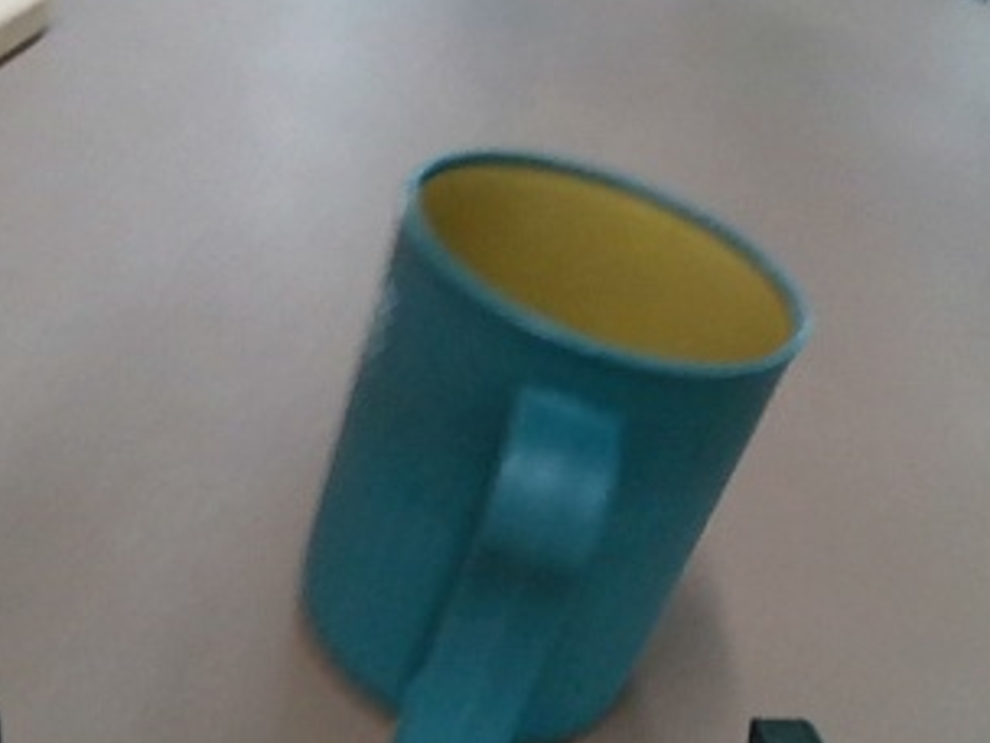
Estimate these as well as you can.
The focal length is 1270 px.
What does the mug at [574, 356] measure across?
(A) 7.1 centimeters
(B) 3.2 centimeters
A
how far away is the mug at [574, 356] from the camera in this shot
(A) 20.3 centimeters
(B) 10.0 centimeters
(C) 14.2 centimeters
A
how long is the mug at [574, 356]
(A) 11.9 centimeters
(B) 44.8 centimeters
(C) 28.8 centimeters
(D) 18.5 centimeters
A
